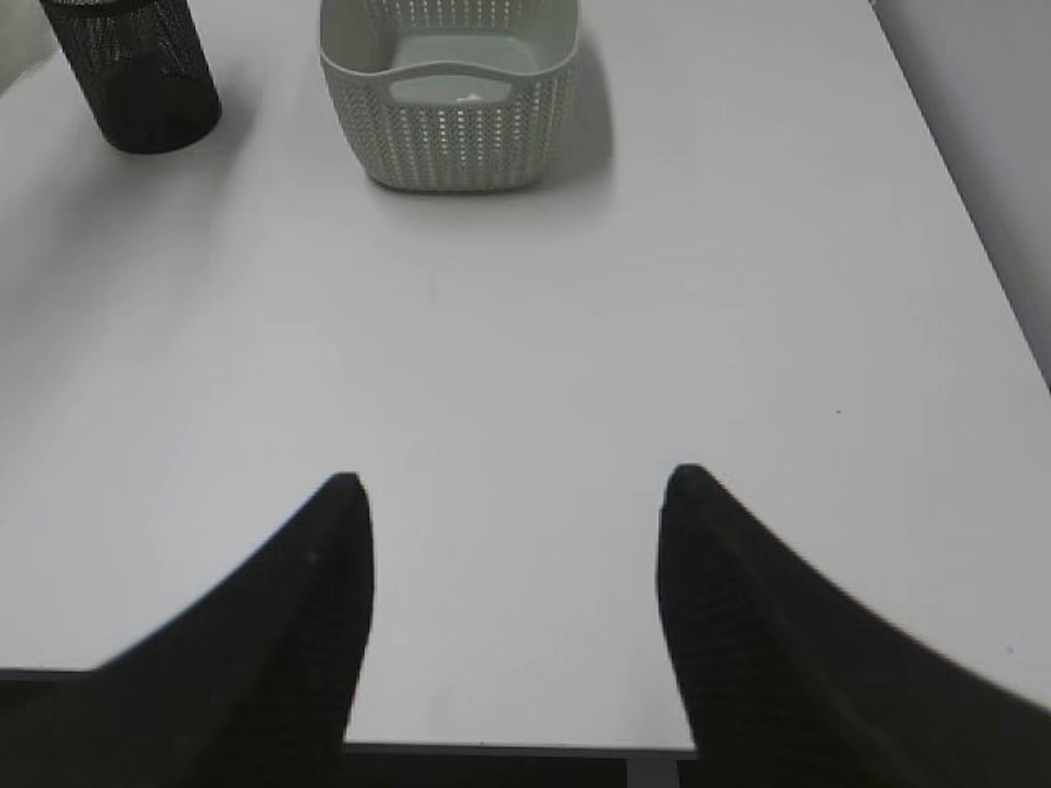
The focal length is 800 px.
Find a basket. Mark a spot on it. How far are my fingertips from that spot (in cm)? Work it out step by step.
Where the fingertips would meet: pixel (521, 533), depth ~ 12.1 cm
Basket: pixel (429, 132), depth ~ 44.2 cm
Ahead = object depth - fingertip depth = 44.2 - 12.1 = 32.1 cm
Right of the fingertips ~ -5.3 cm
Down from the fingertips ~ -15.3 cm
Straight-line distance = sqrt(ahead**2 + right**2 + down**2) = sqrt(32.1**2 + (-5.3)**2 + (-15.3)**2) = 36.0 cm
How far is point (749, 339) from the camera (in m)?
0.420
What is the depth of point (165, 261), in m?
0.452
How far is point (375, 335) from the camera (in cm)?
42.0
